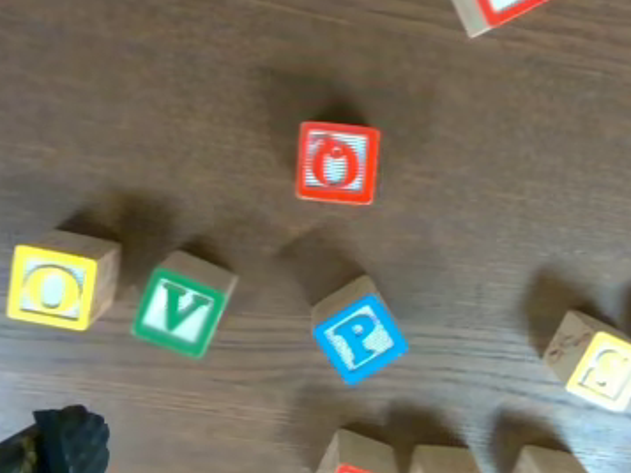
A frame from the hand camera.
[INFO] the blue-faced cube at x=357, y=332 distance from fingertips (millimetres): 144
[INFO] fingertip aim correction toward the red-faced block at x=338, y=156 (millimetres; positive means right and up): (-19, +1)
[INFO] forward gripper travel left to the red-faced block at x=338, y=156 (millimetres): 143
